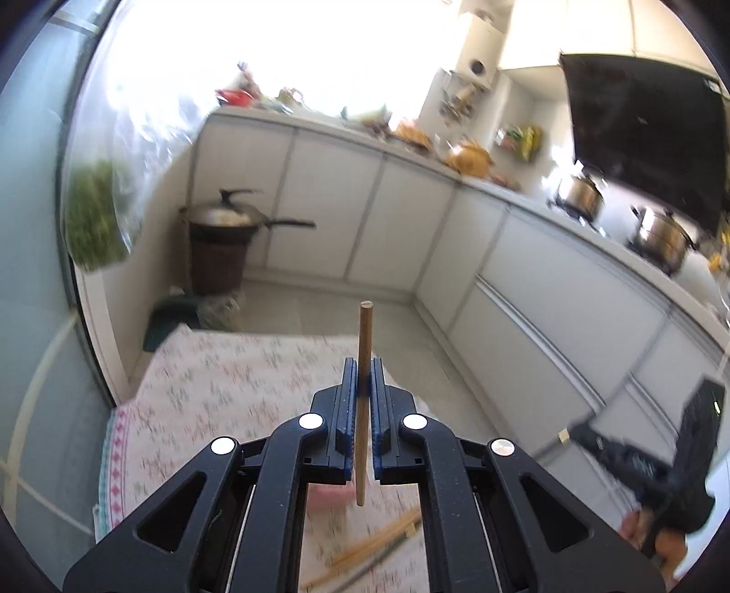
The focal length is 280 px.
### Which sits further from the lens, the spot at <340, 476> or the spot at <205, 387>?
spot at <205, 387>

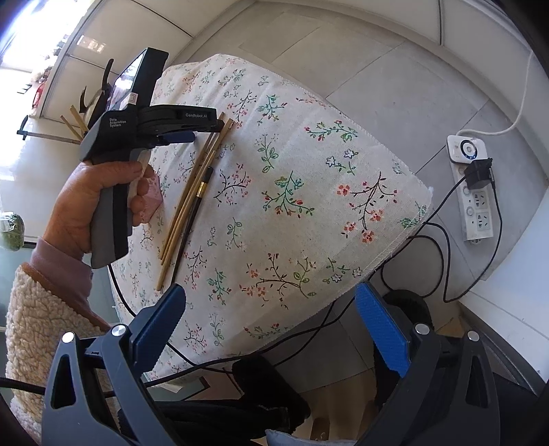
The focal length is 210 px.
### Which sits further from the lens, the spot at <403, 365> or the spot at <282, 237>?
spot at <282, 237>

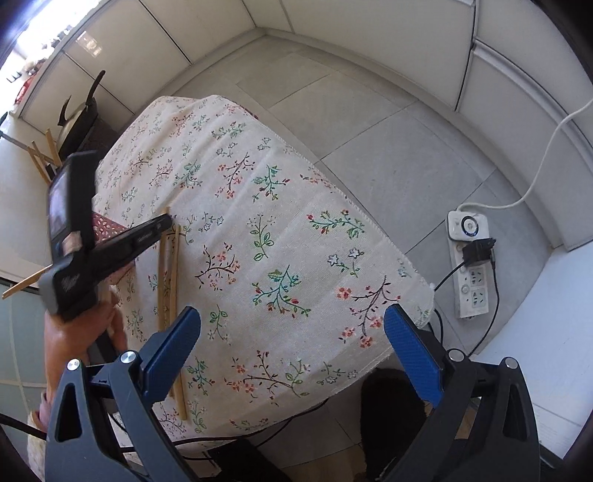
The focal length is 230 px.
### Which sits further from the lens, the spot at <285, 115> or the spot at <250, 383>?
spot at <285, 115>

